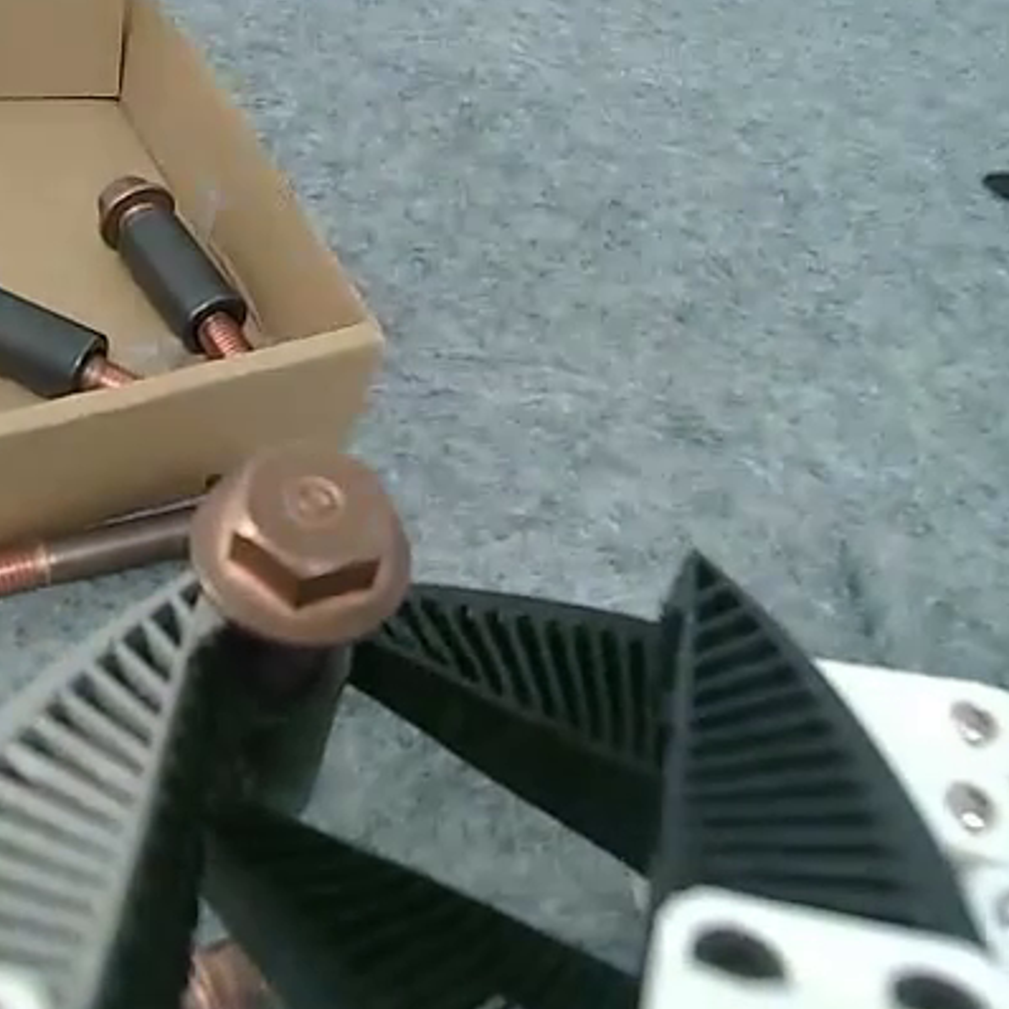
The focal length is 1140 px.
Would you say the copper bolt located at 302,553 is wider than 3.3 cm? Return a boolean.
False
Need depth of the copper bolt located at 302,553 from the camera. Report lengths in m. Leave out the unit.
0.109
